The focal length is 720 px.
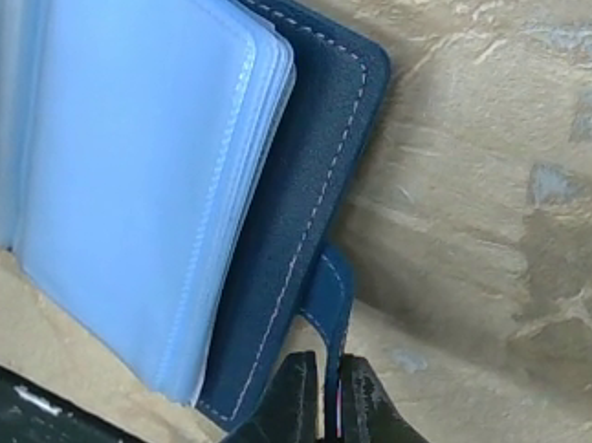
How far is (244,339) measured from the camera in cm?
16.7

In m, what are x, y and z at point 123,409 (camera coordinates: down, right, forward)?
(0.057, -0.052, 0.219)

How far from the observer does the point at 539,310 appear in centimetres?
14.5

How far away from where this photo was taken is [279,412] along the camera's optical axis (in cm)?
10.6

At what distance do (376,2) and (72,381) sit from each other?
0.152m

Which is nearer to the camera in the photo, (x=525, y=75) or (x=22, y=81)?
(x=525, y=75)

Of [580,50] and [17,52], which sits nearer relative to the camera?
[580,50]

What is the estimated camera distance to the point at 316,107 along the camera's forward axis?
0.143 m

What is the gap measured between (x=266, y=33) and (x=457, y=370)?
0.274 feet

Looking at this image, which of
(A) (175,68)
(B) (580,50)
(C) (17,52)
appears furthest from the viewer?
(C) (17,52)

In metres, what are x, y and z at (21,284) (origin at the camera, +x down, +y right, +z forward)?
(0.019, -0.081, 0.217)

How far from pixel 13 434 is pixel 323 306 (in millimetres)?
147

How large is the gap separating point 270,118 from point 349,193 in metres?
0.028

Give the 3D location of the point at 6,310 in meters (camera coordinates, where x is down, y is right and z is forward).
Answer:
(0.028, -0.089, 0.225)

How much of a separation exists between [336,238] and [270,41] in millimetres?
48

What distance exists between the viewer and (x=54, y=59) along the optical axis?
16.6 cm

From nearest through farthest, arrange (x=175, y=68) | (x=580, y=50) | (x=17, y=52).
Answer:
1. (x=580, y=50)
2. (x=175, y=68)
3. (x=17, y=52)

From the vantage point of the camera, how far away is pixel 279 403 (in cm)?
11.1

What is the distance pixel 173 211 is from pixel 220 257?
1.5cm

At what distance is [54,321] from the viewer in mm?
217

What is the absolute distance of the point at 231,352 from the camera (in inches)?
6.68

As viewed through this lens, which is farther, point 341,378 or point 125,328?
point 125,328

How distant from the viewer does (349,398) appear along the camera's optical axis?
114 mm
